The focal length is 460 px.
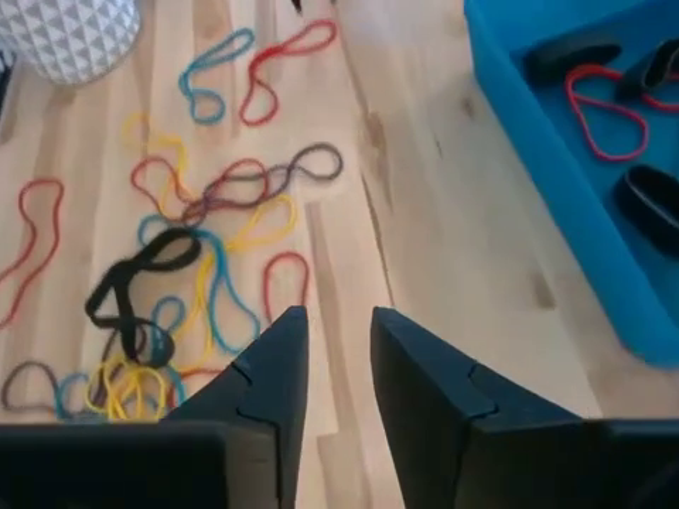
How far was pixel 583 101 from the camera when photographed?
308 mm

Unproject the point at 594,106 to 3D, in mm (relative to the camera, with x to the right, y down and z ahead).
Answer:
(163, -95, 306)

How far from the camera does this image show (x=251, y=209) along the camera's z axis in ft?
1.10

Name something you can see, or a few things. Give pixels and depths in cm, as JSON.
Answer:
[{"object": "bin", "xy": [645, 306], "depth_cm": 19.8}]

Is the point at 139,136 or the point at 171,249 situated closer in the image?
the point at 171,249

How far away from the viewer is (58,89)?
463mm

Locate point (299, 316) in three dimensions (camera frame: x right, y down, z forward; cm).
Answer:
(-0.9, 1.3, 9.8)

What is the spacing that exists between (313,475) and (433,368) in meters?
0.20

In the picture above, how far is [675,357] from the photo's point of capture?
0.20m

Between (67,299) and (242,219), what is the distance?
151 millimetres

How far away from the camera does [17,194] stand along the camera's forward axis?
0.41 meters

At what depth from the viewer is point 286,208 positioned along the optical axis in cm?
33.0

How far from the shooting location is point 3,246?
14.97 inches

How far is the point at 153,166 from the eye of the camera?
14.94 inches

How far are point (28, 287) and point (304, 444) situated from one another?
0.26 metres

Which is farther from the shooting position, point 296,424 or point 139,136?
point 139,136

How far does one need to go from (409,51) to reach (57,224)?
1.070 ft

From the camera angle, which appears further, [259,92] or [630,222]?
[259,92]
